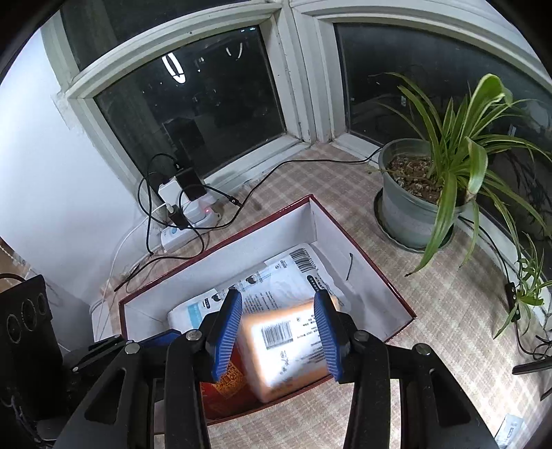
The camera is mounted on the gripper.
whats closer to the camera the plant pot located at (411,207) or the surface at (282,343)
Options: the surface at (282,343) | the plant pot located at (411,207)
the surface at (282,343)

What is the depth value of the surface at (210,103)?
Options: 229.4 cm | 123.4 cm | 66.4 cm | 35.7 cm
35.7 cm

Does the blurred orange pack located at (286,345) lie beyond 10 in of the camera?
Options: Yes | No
No

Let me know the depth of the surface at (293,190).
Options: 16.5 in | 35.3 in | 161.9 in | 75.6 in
16.5 in

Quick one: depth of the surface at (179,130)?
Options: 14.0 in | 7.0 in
14.0 in

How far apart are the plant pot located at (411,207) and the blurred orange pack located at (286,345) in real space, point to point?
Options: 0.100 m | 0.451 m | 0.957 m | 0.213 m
0.213 m

